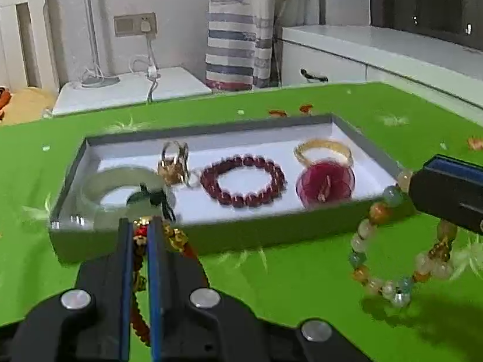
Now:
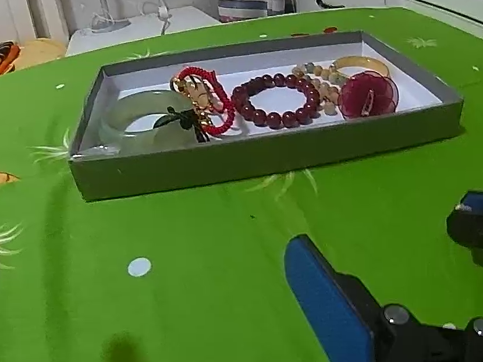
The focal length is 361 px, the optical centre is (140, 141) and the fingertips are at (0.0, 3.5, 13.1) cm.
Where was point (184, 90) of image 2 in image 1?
[158, 167]
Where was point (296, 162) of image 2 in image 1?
[252, 241]
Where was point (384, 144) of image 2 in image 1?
[336, 226]
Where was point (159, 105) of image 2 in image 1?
[133, 179]
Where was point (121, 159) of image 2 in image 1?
[94, 232]
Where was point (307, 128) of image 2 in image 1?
[265, 212]
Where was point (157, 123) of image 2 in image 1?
[130, 199]
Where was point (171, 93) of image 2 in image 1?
[146, 169]
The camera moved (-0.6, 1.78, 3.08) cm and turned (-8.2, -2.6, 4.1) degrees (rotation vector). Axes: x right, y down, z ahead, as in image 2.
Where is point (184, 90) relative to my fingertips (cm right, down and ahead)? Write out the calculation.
Match in image 1: (158, 167)
Lens distortion: too large to triangulate
Estimated depth ~ 29.0 cm
Right of the camera = (x - centre x) * depth / focal length = (184 - 140) * 29.0 / 361 = 3.5 cm
Down from the camera = (y - centre y) * depth / focal length = (90 - 141) * 29.0 / 361 = -4.1 cm
From the fingertips = (right, down, depth) - fingertips = (3.5, -4.1, 29.0) - (0.0, 3.5, 13.1) = (3.5, -7.6, 15.9) cm
If I closed now, would that point be between the fingertips? no
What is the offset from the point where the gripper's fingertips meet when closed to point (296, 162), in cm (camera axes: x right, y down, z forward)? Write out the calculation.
Match in image 1: (252, 241)
Lens distortion: too large to triangulate
Estimated depth ~ 21.3 cm
Right of the camera ~ 9.9 cm
Down from the camera ~ 1.3 cm
From the fingertips = (right, down, depth) - fingertips = (9.9, 1.3, 21.3) - (0.0, 3.5, 13.1) = (9.9, -2.2, 8.2) cm
If I closed now, would that point be between the fingertips? no
